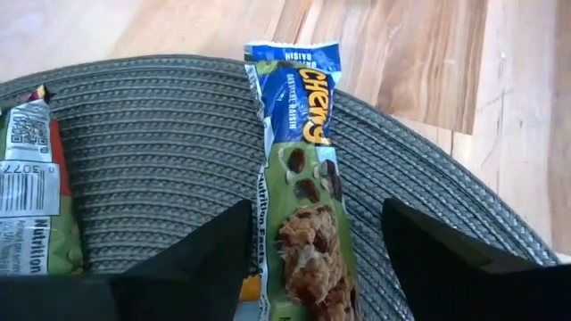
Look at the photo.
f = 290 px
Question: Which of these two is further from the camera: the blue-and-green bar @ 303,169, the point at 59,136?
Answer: point at 59,136

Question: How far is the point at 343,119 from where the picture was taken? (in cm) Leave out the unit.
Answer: 12

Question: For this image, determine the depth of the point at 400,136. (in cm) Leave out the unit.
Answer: 12

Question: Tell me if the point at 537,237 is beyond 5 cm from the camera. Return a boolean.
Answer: true

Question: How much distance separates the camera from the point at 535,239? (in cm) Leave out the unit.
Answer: 11

